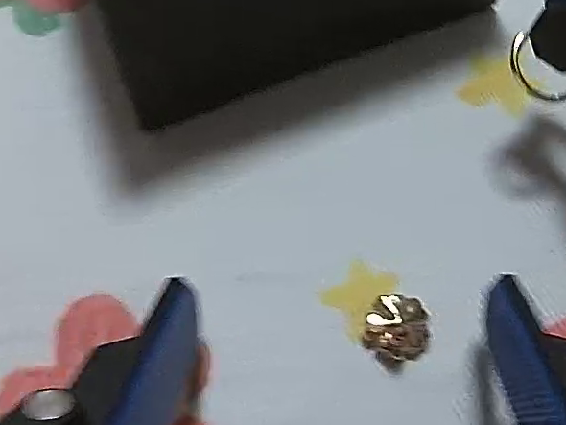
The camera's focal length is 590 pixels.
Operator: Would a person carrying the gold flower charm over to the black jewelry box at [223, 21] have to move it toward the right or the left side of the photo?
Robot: Left.
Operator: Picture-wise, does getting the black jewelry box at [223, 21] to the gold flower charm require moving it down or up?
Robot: Down.
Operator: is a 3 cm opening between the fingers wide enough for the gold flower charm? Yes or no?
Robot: Yes.
